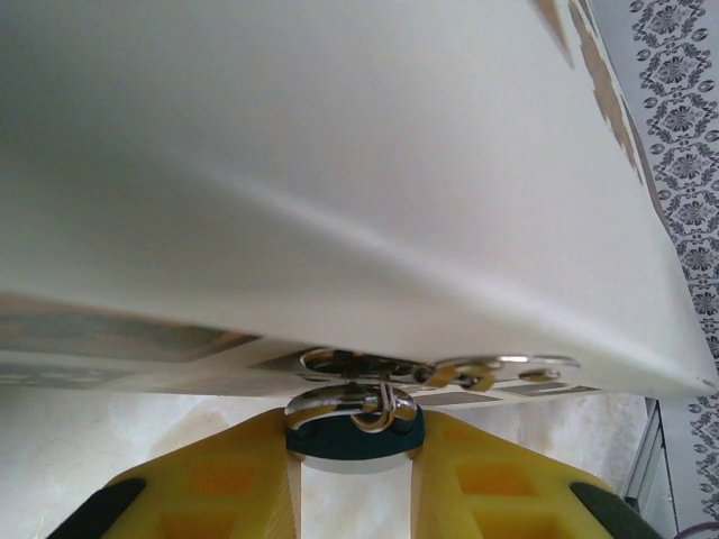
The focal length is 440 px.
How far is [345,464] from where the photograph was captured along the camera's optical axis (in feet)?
0.248

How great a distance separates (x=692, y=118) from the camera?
0.533 m

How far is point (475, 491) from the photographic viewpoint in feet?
0.230

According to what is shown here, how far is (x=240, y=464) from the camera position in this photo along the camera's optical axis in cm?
7.1

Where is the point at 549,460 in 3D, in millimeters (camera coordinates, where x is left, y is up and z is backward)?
(-31, -30, -69)

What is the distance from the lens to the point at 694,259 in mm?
562

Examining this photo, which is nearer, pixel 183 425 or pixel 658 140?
pixel 183 425

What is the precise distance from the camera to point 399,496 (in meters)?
0.198

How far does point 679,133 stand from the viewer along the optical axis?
0.545m

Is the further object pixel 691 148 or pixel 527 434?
pixel 691 148

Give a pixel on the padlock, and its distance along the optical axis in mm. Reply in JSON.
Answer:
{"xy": [337, 438], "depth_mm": 76}

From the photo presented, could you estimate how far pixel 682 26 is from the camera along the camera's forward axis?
522 millimetres

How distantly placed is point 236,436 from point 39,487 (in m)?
0.063

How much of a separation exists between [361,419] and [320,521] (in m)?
0.110

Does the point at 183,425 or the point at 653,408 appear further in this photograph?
the point at 653,408

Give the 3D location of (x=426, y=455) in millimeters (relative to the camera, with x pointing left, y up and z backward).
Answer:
(-12, -30, -71)

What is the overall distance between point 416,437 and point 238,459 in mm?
30

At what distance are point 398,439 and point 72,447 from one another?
3.34 inches

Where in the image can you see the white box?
(337, 168)
